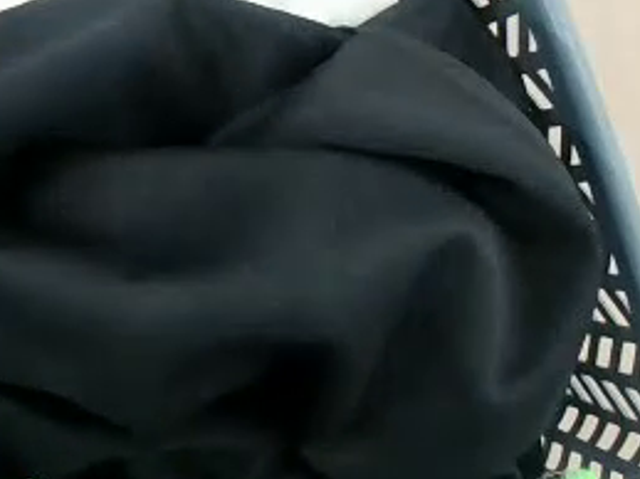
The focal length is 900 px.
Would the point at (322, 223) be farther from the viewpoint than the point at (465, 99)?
no
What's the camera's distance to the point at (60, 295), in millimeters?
about 139 mm
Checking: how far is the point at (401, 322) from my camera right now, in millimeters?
about 164 mm
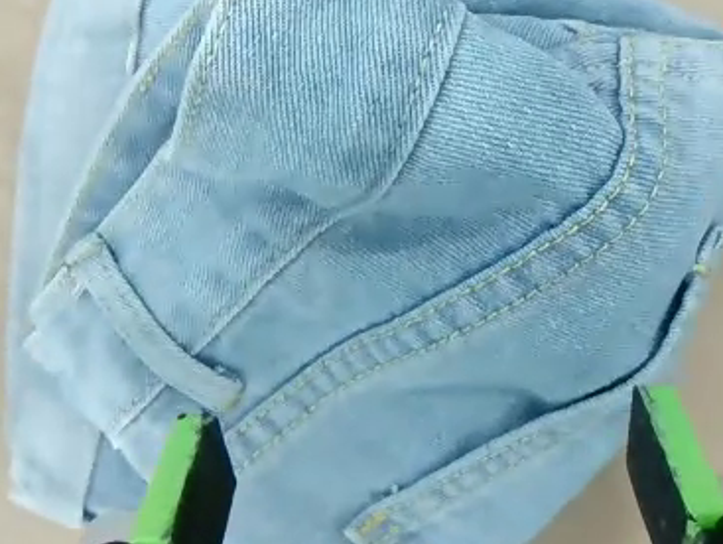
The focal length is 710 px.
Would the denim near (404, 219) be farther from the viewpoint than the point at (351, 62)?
yes
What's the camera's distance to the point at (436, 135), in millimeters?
about 129 mm
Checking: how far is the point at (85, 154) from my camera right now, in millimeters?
about 183 mm
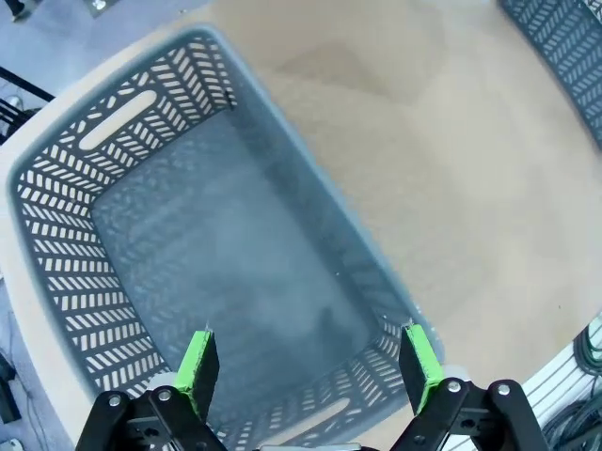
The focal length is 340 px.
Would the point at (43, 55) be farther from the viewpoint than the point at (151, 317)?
yes
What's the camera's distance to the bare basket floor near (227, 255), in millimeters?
about 320 mm
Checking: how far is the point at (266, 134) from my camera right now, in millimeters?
about 287 mm
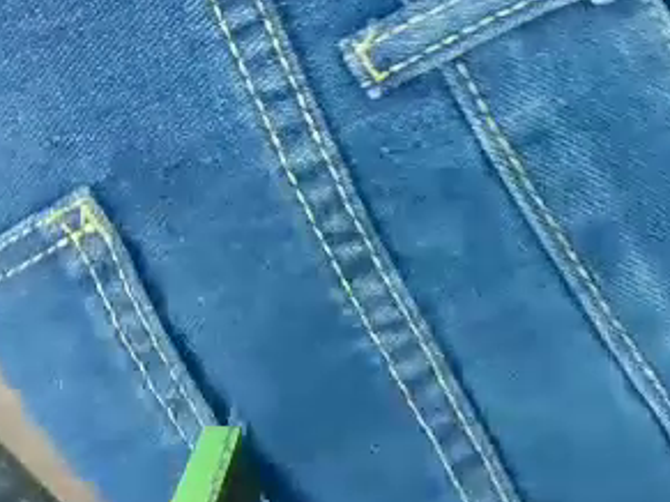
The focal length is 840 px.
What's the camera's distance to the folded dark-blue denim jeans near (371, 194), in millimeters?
about 161 mm
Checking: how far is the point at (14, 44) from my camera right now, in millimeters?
about 150 mm
